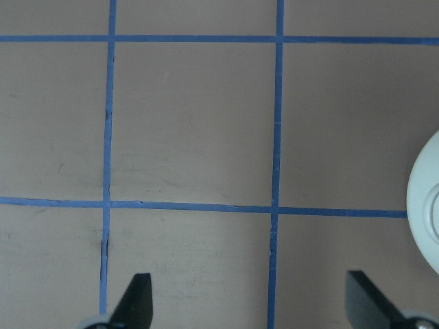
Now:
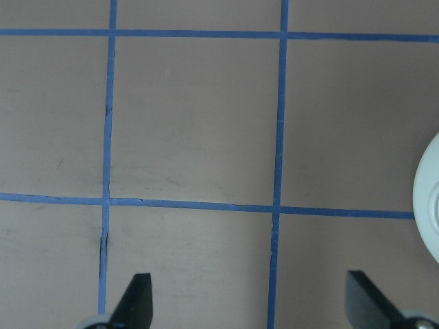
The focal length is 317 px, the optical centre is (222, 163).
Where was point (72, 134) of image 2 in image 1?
[72, 138]
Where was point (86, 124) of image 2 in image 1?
[86, 128]
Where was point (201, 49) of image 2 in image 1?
[199, 53]
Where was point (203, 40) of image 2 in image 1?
[201, 45]
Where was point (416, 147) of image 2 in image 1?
[410, 147]
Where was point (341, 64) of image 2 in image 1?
[336, 67]
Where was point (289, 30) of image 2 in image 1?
[284, 34]
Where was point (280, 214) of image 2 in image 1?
[279, 215]
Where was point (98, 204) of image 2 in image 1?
[98, 207]
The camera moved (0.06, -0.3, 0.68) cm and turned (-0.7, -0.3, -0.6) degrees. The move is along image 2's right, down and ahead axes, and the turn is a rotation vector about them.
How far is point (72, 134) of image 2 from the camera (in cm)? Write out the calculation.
In image 1: (72, 138)
Lens distortion: small
Without the rotation = (72, 138) rotated by (0.7, 0.3, 0.6) degrees = (74, 133)
Shift in x = 74 − 72 = 2 px, too small to triangulate
Depth ≈ 45.6 cm
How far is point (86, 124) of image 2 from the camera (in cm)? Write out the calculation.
In image 1: (86, 128)
Lens distortion: small
Without the rotation = (86, 128) rotated by (0.7, 0.3, 0.6) degrees = (88, 123)
Shift in x = 88 − 86 = 2 px, too small to triangulate
Depth ≈ 45.5 cm
